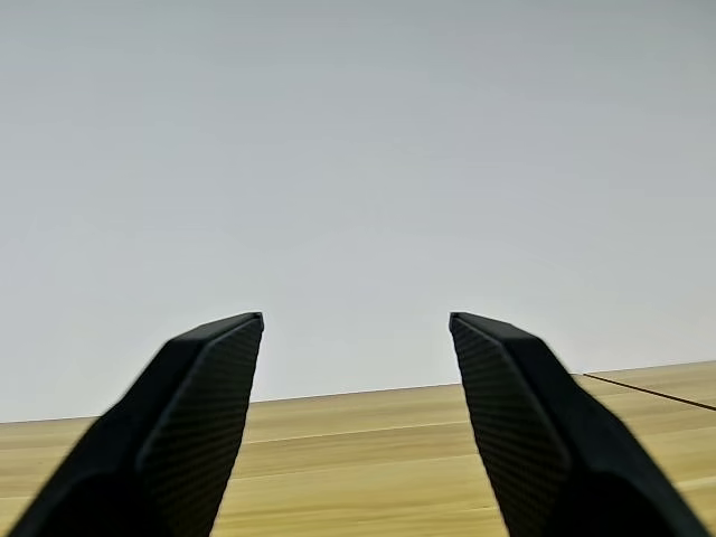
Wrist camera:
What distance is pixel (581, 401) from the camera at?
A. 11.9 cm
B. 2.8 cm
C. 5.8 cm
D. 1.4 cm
C

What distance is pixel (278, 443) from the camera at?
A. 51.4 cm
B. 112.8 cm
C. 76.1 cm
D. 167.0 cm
A

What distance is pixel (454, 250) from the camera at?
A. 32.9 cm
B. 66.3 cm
B

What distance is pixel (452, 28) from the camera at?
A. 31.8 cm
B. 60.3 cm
B

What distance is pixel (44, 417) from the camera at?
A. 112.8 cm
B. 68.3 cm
B

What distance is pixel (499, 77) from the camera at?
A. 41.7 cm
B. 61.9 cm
B

